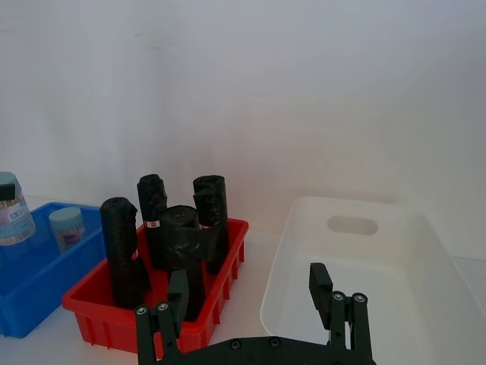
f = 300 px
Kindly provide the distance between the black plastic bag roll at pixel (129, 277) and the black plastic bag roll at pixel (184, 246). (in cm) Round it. 11 cm.
